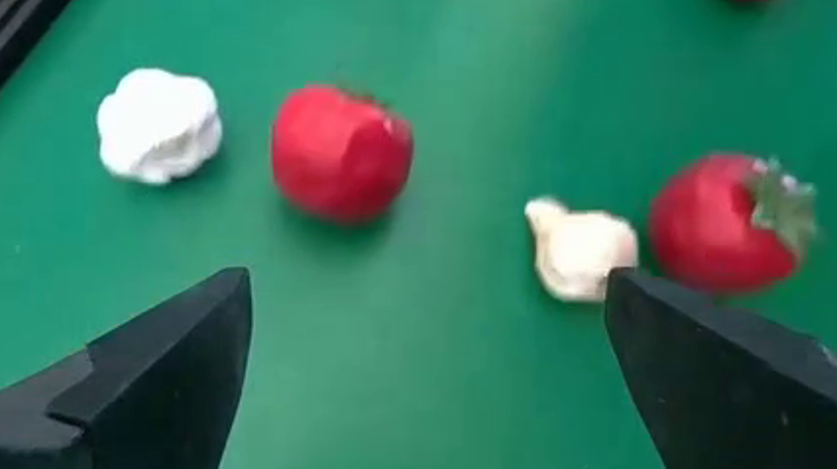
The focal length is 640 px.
| the small white garlic bulb at [588, 240] real width | 4.6 cm. |
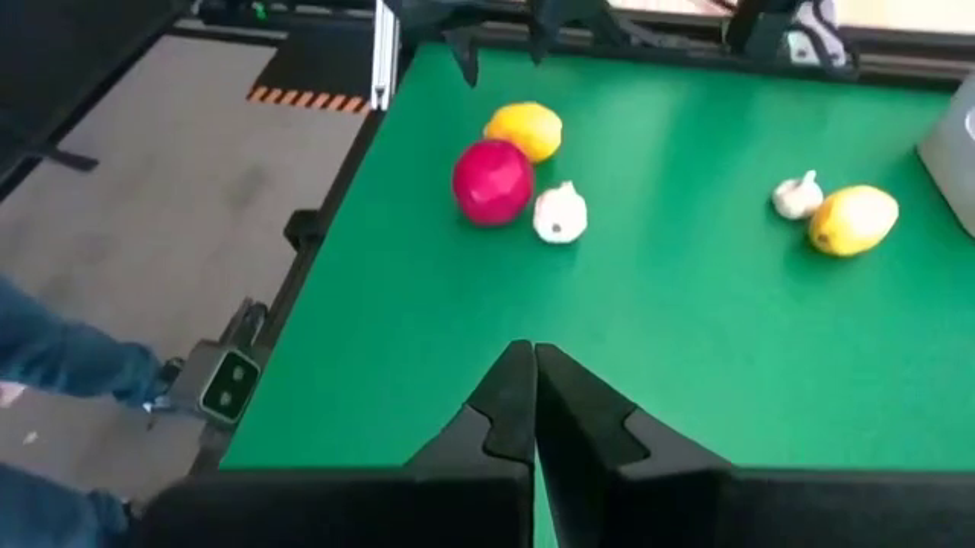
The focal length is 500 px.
| the white bulb at [559, 221] real width | 4.3 cm. |
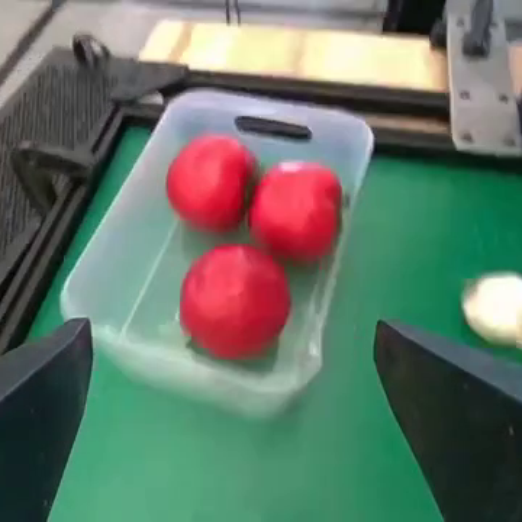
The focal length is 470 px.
| the glossy round red fruit at [235, 306] real width | 6.5 cm. |
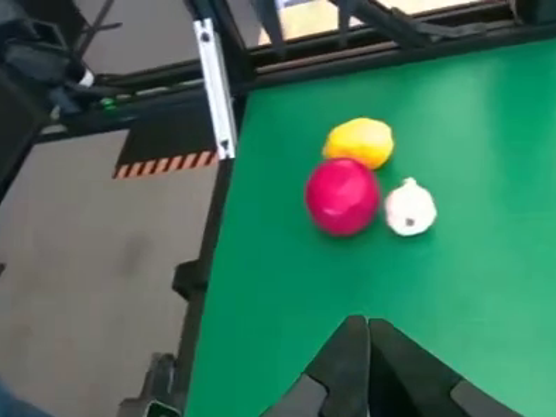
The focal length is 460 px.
| the garlic bulb at [408, 199] real width | 4.4 cm. |
